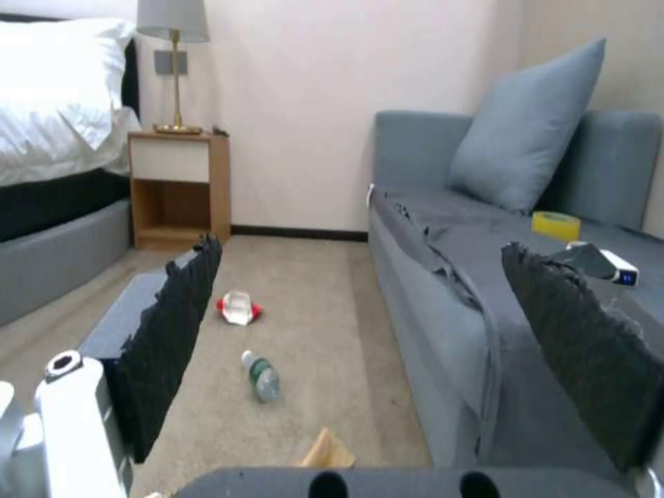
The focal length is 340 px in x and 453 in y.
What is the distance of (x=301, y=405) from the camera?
842 millimetres

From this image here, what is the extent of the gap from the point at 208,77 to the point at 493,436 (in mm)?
1926

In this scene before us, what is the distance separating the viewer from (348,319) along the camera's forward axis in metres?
1.23

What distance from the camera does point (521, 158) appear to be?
121.2cm

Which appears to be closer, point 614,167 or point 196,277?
point 196,277

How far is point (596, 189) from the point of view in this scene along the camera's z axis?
1.12 m

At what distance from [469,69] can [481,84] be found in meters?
0.09

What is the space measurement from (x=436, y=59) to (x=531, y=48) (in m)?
0.48

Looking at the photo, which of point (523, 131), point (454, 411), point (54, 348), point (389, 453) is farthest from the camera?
point (523, 131)

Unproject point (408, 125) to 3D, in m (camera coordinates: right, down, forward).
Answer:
(0.405, -0.506, 1.804)

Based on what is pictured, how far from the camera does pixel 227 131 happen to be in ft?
6.36

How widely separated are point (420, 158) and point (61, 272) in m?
1.63

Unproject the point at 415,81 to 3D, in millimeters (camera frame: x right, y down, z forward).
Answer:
(463, -718, 1887)

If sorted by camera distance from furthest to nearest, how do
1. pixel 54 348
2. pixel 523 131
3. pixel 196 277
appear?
pixel 523 131 → pixel 54 348 → pixel 196 277

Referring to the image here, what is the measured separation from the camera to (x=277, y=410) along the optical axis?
0.82m

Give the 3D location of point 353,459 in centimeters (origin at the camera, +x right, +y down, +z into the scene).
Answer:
(4.1, 30.8, 66.3)

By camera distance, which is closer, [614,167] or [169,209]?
[614,167]

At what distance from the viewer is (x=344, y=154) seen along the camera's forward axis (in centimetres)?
196.2

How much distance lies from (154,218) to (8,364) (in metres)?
1.01

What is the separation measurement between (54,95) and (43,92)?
0.03 meters

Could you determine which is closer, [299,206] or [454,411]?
[454,411]

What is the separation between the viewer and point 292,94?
190.2cm

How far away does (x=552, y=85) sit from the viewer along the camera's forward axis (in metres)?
1.18
